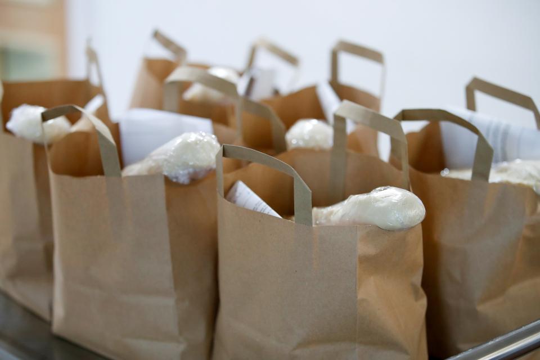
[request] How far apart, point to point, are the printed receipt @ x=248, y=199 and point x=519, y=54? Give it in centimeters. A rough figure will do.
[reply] 65 cm
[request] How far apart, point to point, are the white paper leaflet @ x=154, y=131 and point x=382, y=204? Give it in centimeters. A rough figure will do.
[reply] 45 cm
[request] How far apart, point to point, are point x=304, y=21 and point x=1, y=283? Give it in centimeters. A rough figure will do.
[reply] 95 cm
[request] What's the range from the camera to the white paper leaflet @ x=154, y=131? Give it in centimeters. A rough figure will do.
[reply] 128 cm
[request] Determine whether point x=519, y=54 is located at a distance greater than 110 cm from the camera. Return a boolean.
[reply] true
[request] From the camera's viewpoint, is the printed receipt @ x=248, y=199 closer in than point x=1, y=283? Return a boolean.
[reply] true
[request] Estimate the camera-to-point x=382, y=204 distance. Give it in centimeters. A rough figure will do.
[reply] 98 cm
